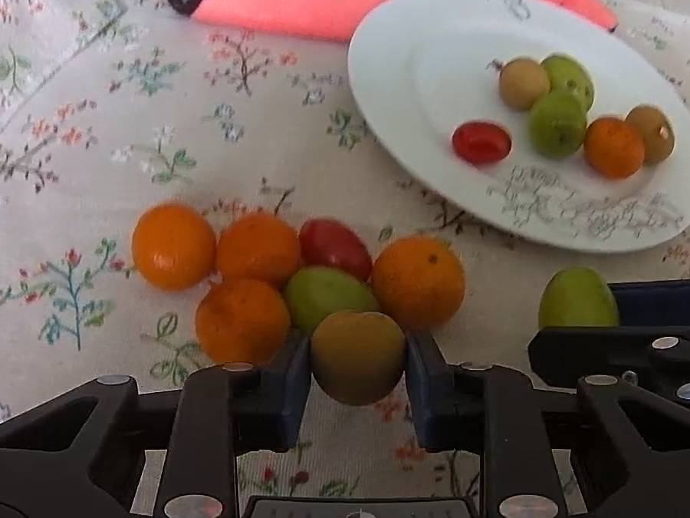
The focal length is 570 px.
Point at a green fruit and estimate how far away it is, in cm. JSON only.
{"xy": [317, 291], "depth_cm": 18.6}
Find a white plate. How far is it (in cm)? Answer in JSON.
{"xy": [423, 53], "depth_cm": 30.4}
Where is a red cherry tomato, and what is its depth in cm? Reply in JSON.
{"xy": [478, 143], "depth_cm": 24.8}
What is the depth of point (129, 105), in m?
0.260
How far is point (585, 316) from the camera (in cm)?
16.6
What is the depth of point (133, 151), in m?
0.242
